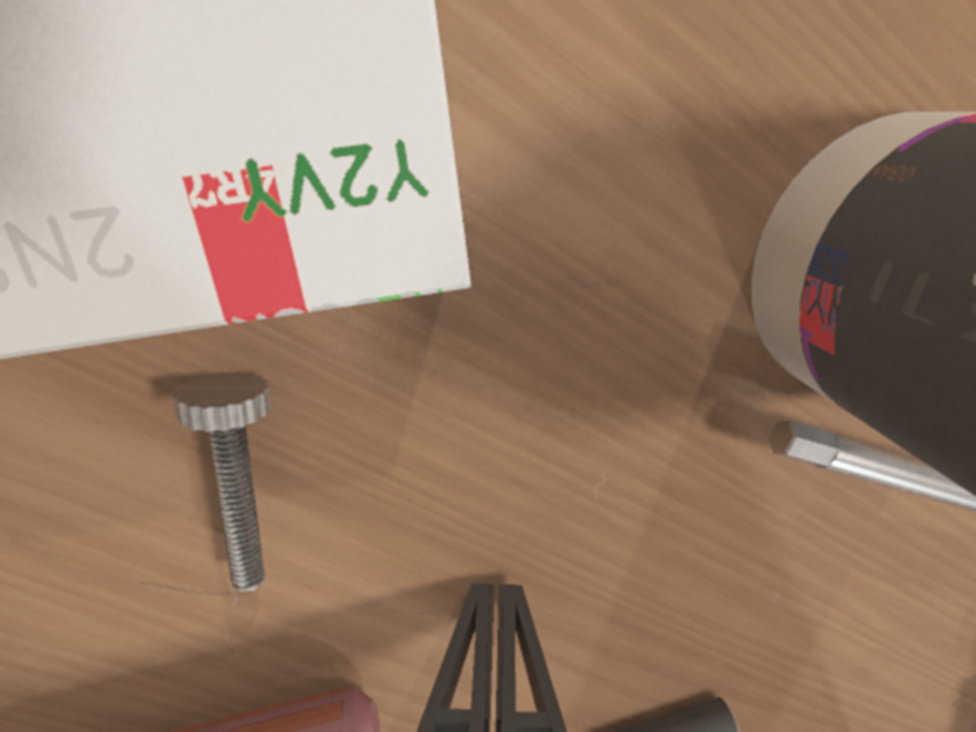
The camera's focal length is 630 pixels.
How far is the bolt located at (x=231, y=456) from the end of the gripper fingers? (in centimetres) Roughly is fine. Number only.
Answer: 6
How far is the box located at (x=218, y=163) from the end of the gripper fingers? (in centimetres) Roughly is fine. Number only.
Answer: 10
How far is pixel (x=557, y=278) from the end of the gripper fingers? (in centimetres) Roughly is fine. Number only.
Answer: 7
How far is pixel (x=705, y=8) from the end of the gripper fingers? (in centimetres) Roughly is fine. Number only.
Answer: 11
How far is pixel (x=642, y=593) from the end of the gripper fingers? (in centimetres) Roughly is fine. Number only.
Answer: 3
